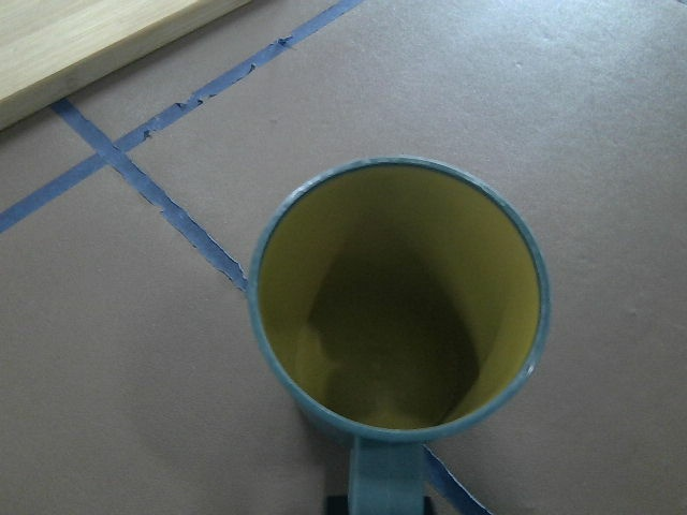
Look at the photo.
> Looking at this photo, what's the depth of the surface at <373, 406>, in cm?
Its depth is about 21.1 centimetres.
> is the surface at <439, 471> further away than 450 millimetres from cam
Nope.
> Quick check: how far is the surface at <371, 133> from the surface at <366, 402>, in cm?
Roughly 15.4 centimetres in a straight line.
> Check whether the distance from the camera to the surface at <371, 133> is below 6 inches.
Nope.
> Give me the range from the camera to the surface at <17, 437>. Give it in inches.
The surface at <17, 437> sits about 7.9 inches away.
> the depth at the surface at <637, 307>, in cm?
25.4 centimetres.
